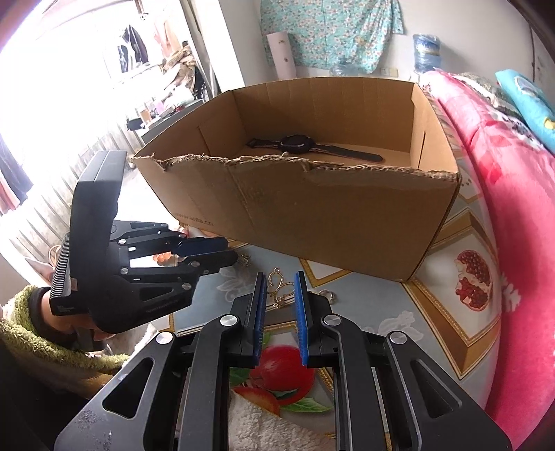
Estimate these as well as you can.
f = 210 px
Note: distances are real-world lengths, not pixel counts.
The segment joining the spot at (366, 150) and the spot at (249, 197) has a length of 22.2 centimetres.
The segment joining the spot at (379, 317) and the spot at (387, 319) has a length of 0.7 centimetres.
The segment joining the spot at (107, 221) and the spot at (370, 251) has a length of 16.6 centimetres.
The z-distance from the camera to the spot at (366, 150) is 28.8 centimetres.
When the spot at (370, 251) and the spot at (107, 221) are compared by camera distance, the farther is the spot at (370, 251).
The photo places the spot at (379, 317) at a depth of 14.6 centimetres.
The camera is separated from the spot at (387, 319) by 14.3 centimetres.
